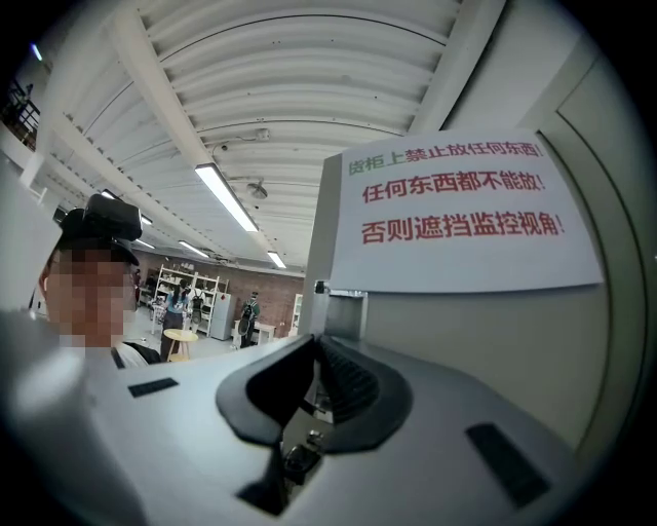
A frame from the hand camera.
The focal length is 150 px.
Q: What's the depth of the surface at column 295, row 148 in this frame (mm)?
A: The camera is 1190 mm from the surface at column 295, row 148.
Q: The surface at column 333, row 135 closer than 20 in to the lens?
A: No.
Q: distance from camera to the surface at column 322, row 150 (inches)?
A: 46.9 in or so.
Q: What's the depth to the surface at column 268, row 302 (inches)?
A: Approximately 177.6 in.
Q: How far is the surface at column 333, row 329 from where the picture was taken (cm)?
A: 11.1 cm or so.
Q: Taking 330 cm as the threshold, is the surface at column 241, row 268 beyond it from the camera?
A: Yes.
